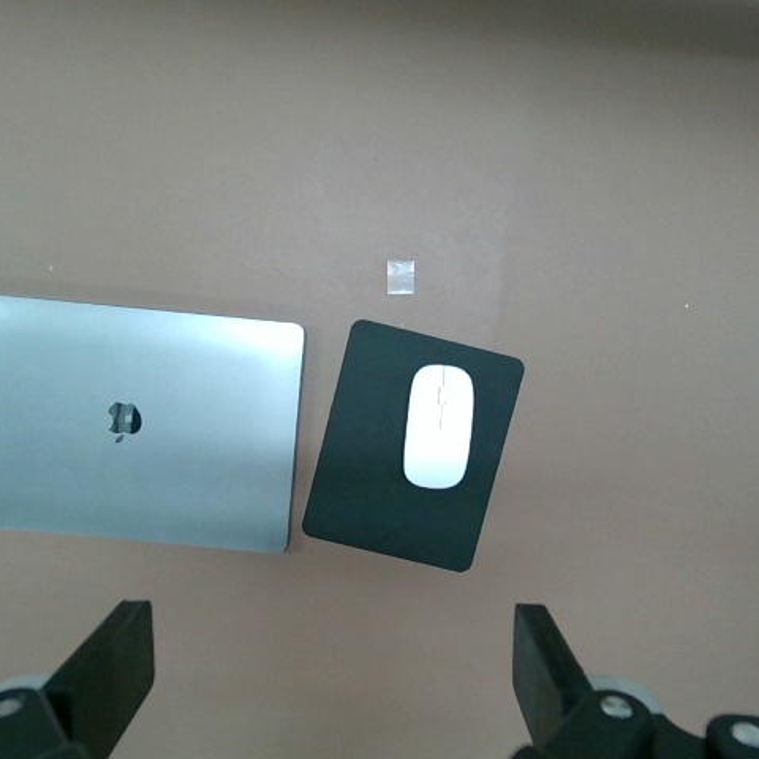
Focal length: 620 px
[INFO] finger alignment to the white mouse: right: 70mm / up: 6mm
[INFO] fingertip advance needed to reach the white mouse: 394mm
